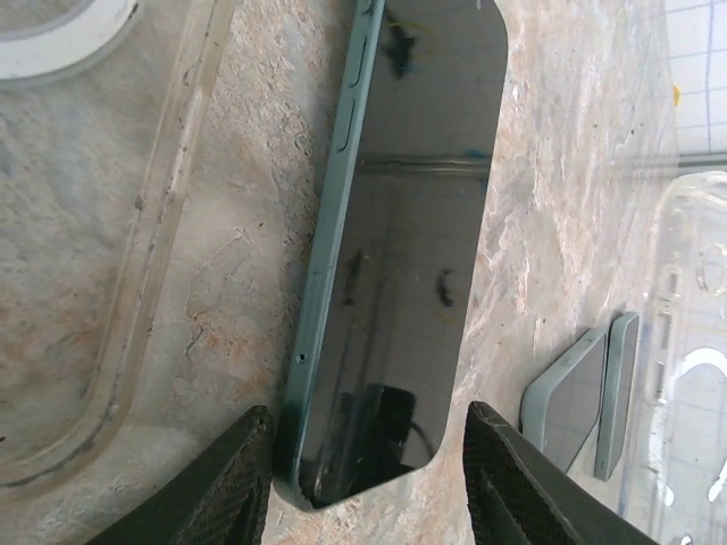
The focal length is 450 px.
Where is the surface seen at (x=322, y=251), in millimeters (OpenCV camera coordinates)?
(-9, -5, 96)

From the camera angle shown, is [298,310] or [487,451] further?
[298,310]

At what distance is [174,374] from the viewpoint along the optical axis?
0.266ft

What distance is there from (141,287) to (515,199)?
0.162 meters

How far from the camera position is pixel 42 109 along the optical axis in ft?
0.203

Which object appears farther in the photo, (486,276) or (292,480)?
(486,276)

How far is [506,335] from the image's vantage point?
202mm

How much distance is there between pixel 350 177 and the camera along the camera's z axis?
3.81 inches

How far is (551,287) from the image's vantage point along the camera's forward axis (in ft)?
0.807

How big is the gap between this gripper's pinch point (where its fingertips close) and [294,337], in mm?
26

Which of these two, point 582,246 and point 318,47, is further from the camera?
point 582,246

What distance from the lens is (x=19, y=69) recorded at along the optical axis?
0.192ft

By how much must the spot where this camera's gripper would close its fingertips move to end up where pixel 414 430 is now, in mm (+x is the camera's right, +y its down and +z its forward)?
(13, 11, 31)

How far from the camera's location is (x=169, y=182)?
77mm

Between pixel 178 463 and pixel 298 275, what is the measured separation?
0.147ft

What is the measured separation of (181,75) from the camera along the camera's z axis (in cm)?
7.6

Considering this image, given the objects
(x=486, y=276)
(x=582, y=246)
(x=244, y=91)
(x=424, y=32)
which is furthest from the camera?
(x=582, y=246)

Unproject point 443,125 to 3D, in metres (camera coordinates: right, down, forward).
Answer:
(0.022, -0.041, 0.121)

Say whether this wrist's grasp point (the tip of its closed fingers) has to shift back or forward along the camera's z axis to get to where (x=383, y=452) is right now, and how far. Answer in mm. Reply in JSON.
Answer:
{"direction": "forward", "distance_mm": 20}

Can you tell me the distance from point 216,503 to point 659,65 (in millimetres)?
562

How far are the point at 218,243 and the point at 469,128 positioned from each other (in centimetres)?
8.4

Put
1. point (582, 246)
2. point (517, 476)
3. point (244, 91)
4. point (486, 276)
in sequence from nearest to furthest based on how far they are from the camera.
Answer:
point (517, 476) → point (244, 91) → point (486, 276) → point (582, 246)

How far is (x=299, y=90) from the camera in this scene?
0.318ft

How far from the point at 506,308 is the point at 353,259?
12.0 centimetres

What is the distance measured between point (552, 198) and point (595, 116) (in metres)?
0.092

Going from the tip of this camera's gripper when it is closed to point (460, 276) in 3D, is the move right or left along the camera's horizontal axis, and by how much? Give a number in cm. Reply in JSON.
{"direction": "right", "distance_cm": 2.9}

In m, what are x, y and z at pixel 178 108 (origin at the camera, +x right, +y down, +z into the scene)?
(-0.032, -0.029, 0.077)
